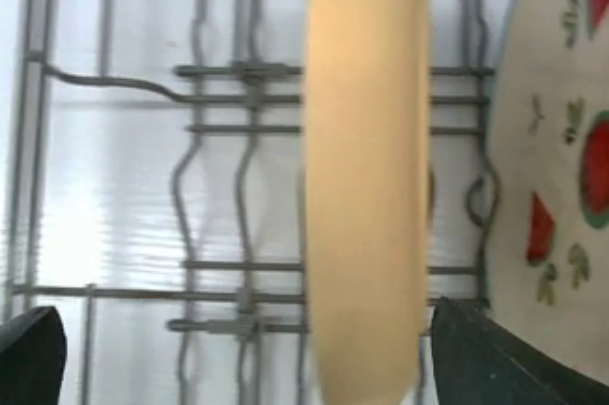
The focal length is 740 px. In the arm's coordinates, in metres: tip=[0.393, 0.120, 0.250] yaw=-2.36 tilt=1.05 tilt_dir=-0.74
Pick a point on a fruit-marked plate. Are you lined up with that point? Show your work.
Fruit-marked plate: at (596, 170)
Going straight down, the gripper lands at: (301, 335)
Offset right in the image ≈ 0.112 m
Offset up in the image ≈ 0.055 m
Image right, in the arm's axes = (cos(yaw), sin(yaw)) = (cos(-2.36), sin(-2.36)) = (-0.710, -0.704)
Image up, in the arm's axes = (-sin(yaw), cos(yaw)) = (0.704, -0.710)
Move = offset right × image right + offset up × image up = 0.112 × (-0.710, -0.704) + 0.055 × (0.704, -0.710) = (-0.041, -0.118) m
New position = tip + move = (0.393, 0.120) + (-0.041, -0.118) = (0.352, 0.002) m
Length of the move = √((-0.041)² + (-0.118)²) = 0.125 m
Lined up (within 0.02 m)? 0.125 ≥ 0.02, so no
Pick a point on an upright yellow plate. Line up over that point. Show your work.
Upright yellow plate: at (367, 161)
Going straight down, the gripper lands at: (301, 335)
Offset right in the image ≈ 0.027 m
Offset up in the image ≈ 0.041 m
Image right, in the arm's axes = (cos(yaw), sin(yaw)) = (cos(-2.36), sin(-2.36)) = (-0.710, -0.704)
Image up, in the arm's axes = (-sin(yaw), cos(yaw)) = (0.704, -0.710)
Move = offset right × image right + offset up × image up = 0.027 × (-0.710, -0.704) + 0.041 × (0.704, -0.710) = (0.010, -0.048) m
New position = tip + move = (0.393, 0.120) + (0.010, -0.048) = (0.403, 0.072) m
Length of the move = √(0.010² + (-0.048)²) = 0.049 m
Lined up already (within 0.02 m)? 0.049 ≥ 0.02, so no
